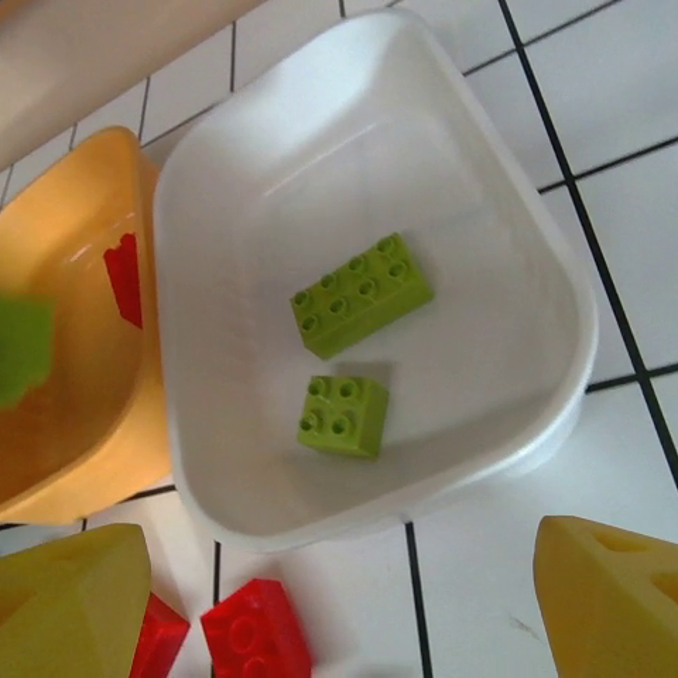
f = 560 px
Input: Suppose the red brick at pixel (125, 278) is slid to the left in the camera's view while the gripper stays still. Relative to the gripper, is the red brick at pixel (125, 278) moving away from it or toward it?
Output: Away from it.
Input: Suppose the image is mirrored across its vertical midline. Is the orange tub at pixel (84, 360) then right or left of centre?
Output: Right.
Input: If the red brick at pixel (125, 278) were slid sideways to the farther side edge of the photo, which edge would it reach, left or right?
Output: Right.
